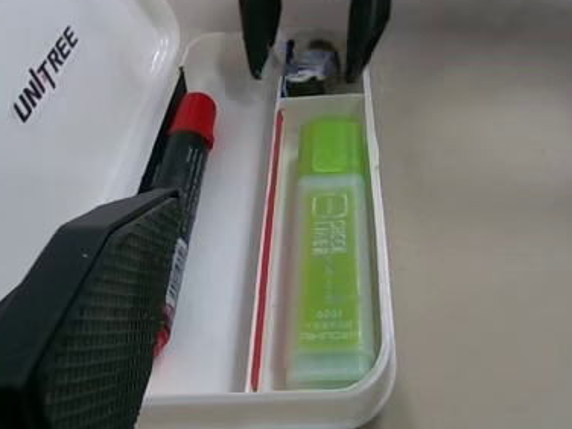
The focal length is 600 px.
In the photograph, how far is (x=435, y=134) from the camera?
0.237m

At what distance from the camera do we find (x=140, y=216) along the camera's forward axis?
8.8cm

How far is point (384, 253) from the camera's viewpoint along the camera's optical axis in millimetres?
178

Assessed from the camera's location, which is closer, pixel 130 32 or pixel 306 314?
pixel 306 314

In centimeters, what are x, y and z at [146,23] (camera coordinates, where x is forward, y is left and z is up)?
(25.3, 5.8, 8.0)

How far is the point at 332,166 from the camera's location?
21.3 centimetres

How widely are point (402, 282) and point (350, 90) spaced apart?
10.0 cm

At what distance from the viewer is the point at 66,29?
20.5cm

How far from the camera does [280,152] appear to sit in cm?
23.0

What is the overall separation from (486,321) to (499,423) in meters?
0.032

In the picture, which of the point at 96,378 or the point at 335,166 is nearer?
the point at 96,378

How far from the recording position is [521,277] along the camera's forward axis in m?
0.182

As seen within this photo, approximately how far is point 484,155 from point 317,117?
67mm

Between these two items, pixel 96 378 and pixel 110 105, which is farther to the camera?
pixel 110 105

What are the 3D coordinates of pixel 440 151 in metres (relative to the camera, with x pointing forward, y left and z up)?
(0.229, -0.060, 0.025)

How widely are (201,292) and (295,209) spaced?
42 mm

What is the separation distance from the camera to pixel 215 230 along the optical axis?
0.216 m

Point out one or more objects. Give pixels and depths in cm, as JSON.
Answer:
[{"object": "lime-green highlighter", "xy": [330, 251], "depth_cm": 18.8}, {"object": "white pencil case", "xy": [5, 98], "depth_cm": 17.2}]
